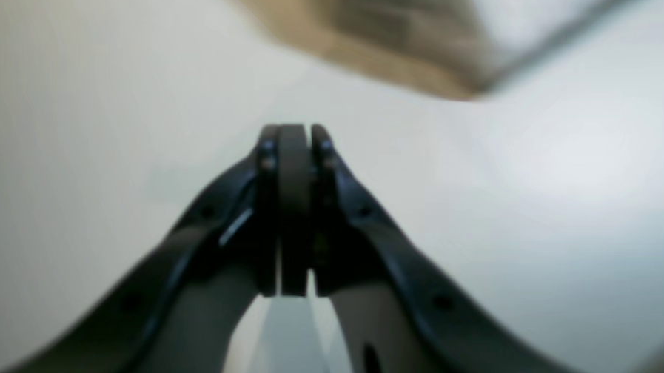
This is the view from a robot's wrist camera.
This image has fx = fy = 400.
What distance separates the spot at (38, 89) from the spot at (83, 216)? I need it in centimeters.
11.0
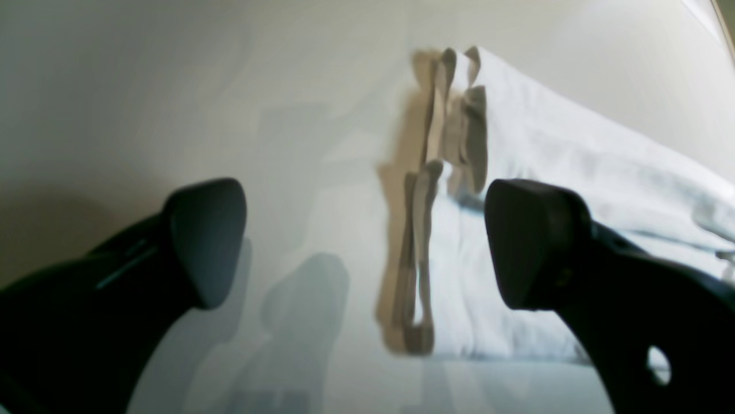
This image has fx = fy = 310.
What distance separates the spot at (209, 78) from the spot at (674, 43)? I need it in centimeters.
51.6
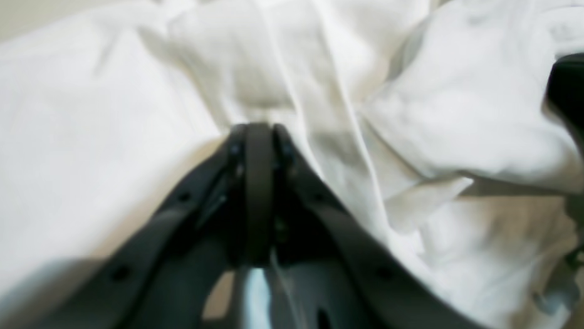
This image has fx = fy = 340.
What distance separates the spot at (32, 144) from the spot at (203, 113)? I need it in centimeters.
5.3
